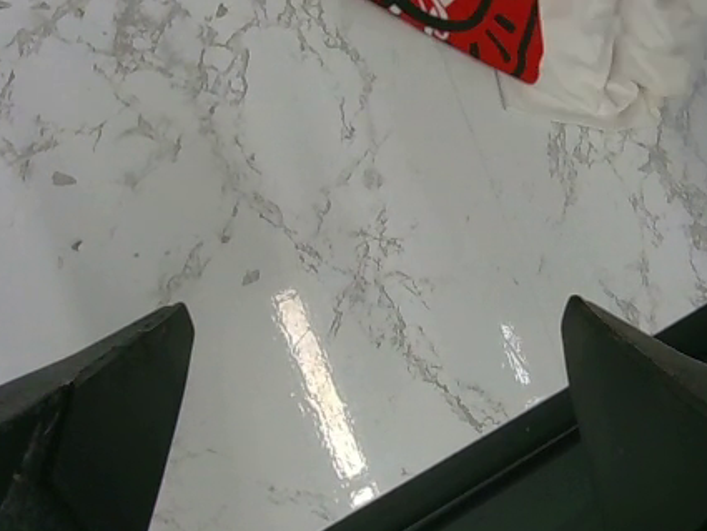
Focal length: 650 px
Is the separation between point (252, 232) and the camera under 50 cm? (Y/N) Y
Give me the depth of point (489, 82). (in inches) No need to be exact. 17
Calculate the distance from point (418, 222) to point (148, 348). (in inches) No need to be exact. 11
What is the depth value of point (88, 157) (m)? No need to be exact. 0.33
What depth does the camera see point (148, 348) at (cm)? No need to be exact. 12
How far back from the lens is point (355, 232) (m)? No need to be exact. 0.38
